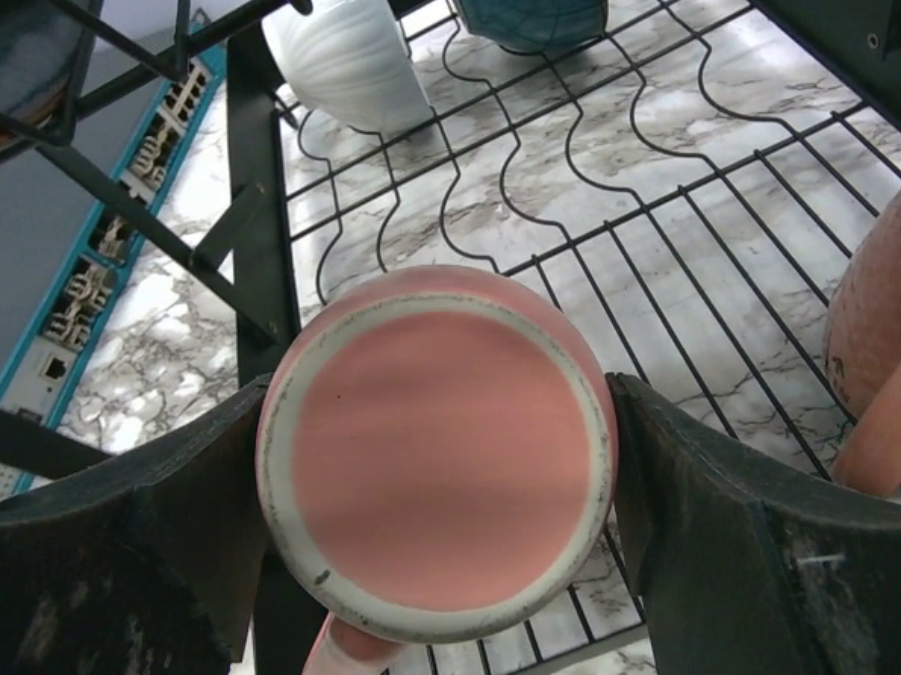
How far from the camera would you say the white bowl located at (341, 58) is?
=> about 29.9 centimetres
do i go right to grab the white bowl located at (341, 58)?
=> no
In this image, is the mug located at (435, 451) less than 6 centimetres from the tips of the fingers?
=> yes
